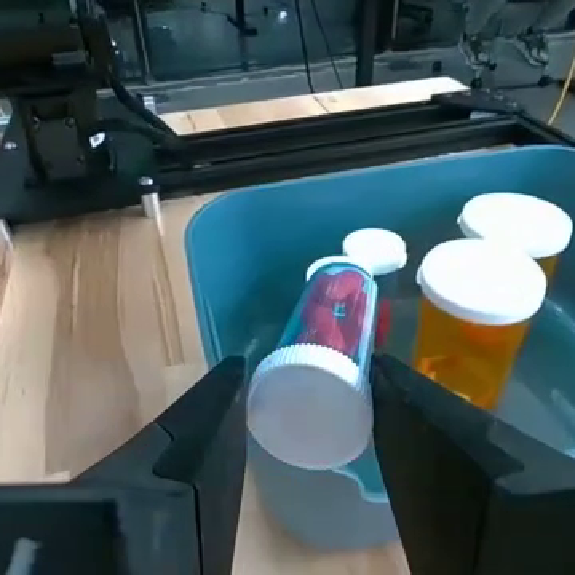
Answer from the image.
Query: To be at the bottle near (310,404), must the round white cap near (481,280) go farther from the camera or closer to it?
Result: Closer.
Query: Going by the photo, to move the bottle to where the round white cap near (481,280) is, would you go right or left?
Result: Right.
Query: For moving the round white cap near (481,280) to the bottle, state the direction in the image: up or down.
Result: Down.
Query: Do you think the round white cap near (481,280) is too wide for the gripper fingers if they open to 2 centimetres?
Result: Yes.
